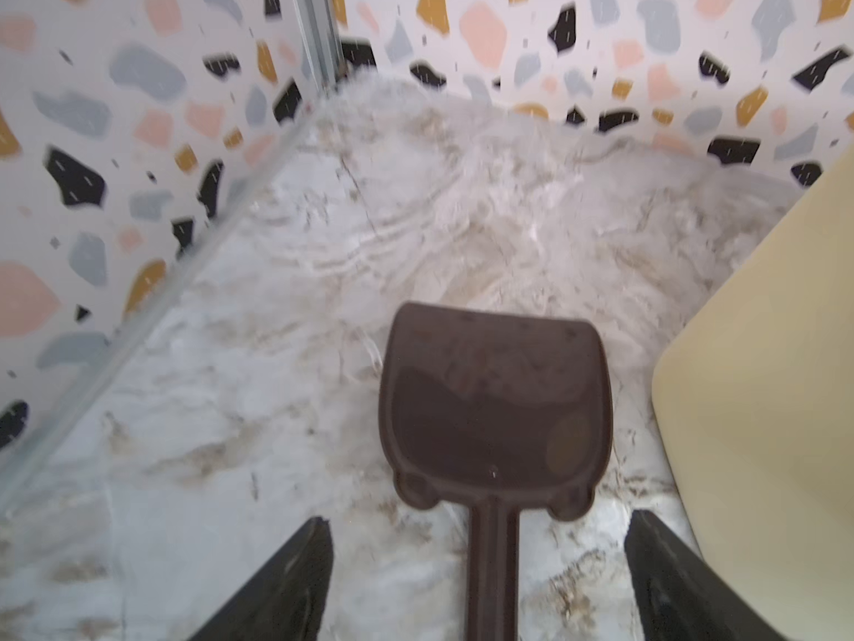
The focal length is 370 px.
Question: how much to nudge the hand left or right for the dark brown plastic dustpan near column 494, row 406
Use mm.
Answer: 14mm right.

Question: Distance the end effector must still advance to draw level with the dark brown plastic dustpan near column 494, row 406?
[1] 145mm
[2] 66mm
[3] 14mm
[4] 30mm
Answer: 1

